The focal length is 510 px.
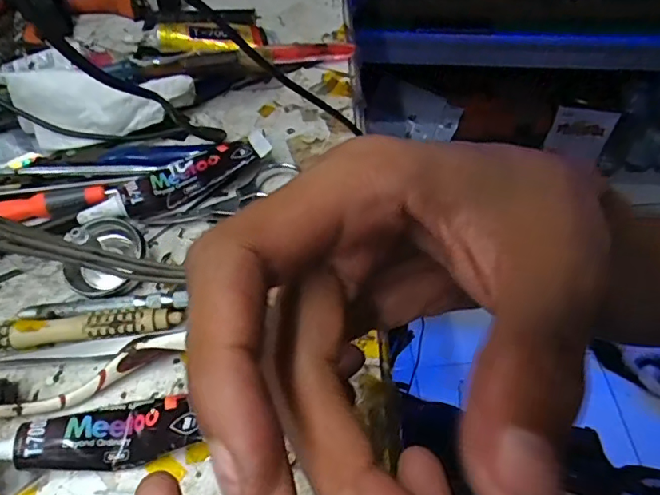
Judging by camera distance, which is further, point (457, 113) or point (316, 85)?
point (457, 113)

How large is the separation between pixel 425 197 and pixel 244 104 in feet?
0.85

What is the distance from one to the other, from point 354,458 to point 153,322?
0.550ft

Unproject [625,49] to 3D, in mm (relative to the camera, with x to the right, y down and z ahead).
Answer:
(537, -361, 935)

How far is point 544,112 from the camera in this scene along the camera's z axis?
3.913 feet

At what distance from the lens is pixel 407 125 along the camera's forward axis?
1.25m

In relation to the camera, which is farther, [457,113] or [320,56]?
[457,113]

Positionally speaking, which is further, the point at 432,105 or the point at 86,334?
the point at 432,105

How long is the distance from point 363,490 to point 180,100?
29.2cm

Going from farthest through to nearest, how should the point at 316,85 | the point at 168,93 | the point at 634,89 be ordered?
the point at 634,89
the point at 316,85
the point at 168,93

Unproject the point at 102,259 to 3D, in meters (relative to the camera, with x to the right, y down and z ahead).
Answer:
(-0.091, 0.005, 0.206)

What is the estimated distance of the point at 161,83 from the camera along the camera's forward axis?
1.034ft

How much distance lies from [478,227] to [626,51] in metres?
1.02

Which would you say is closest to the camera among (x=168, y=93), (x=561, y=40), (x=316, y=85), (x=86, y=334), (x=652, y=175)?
(x=86, y=334)

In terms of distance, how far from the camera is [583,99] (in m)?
1.16

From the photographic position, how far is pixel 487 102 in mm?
1177

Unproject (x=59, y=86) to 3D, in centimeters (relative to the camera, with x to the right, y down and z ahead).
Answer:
(-15.8, -9.4, 30.1)

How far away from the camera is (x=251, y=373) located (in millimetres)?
83

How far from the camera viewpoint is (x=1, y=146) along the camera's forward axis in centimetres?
31.7

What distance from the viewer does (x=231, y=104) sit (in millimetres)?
345

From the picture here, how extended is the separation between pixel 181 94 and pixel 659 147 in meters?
1.36

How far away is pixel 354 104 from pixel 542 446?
29.1cm

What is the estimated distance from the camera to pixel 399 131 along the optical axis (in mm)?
1273
